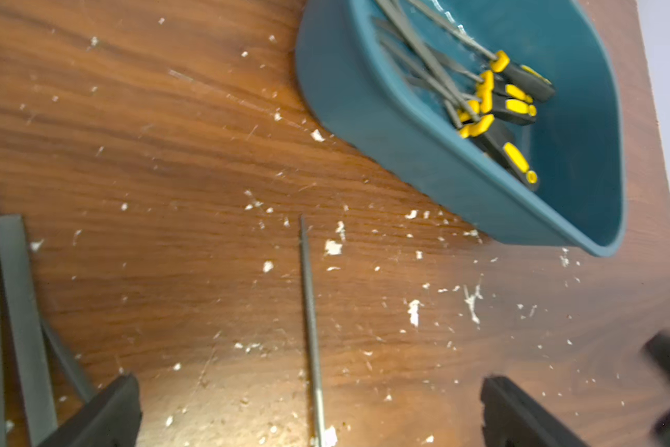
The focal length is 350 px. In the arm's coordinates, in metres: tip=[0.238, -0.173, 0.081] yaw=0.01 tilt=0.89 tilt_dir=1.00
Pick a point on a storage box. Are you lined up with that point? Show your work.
Storage box: at (346, 100)
Where the gripper would land if lowered straight down: (220, 345)
Gap right in the image ≈ 0.040 m
Gap up in the image ≈ 0.100 m
Image right, in the arm's axes = (cos(yaw), sin(yaw)) = (cos(0.01), sin(0.01)) = (1.000, 0.010)
Image up, in the arm's axes = (-sin(yaw), cos(yaw)) = (-0.010, 1.000)
Move = gap right * image right + gap up * image up = 0.040 * (1.000, 0.010) + 0.100 * (-0.010, 1.000) = (0.039, 0.100) m
Goal = tip + move = (0.238, -0.173) + (0.039, 0.100) = (0.277, -0.073) m
Length of the move = sqrt(0.039^2 + 0.100^2) = 0.107 m
Lined up (within 0.02 m)? 0.107 >= 0.02, so no
